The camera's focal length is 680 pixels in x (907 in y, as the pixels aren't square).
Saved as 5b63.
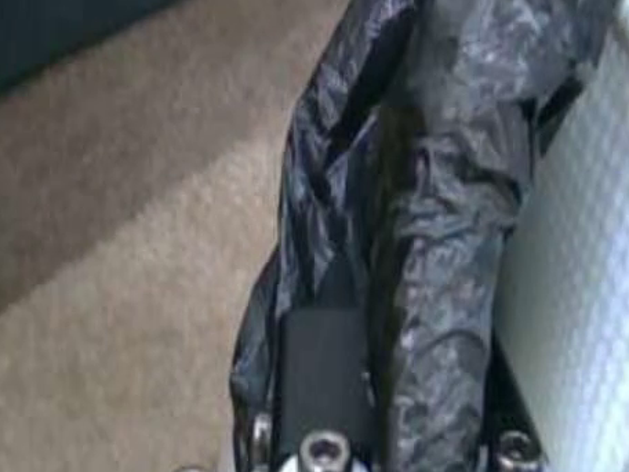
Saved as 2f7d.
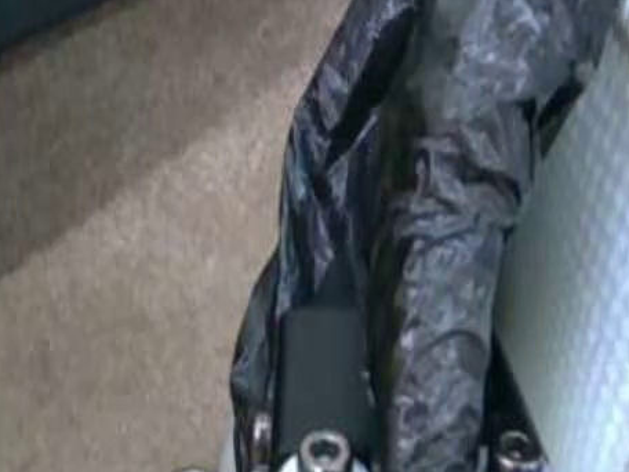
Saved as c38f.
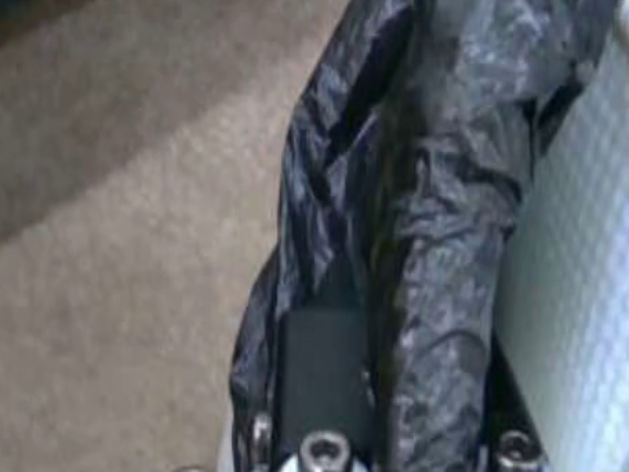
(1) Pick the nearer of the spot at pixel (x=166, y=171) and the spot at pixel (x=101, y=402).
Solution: spot at pixel (x=101, y=402)
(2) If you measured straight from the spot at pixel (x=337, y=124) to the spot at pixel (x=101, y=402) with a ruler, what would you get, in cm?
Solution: 39.5
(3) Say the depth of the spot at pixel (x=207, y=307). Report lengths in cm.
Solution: 53.3
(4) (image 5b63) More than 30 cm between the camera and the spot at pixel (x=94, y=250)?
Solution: yes
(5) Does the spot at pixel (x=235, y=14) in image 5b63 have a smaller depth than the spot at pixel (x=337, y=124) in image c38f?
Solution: no
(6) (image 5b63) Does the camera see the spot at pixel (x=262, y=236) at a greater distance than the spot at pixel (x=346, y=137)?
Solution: yes
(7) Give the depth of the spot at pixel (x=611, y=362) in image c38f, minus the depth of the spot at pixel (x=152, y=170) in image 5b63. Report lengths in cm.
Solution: -45.5
